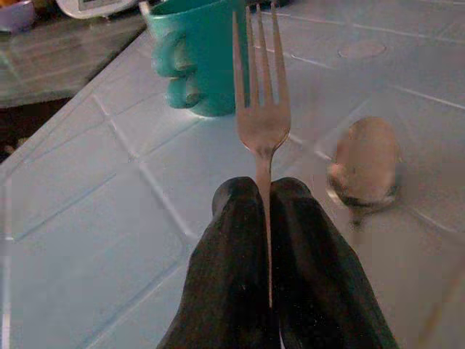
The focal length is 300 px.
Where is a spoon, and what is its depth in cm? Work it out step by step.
Pixel: (362, 164)
Endpoints: (335, 153), (393, 200)
Size in the image = √((393 - 335)² + (200 - 153)²) = 75 px
Actual size ≈ 3.9 cm
Depth = focal length × actual size / size in the image = 300 × 3.9 / 75 = 15.6 cm
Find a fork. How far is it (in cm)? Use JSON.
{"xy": [260, 110], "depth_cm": 12.4}
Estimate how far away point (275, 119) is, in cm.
12.0
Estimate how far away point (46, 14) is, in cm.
88.8
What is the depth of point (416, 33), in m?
0.308
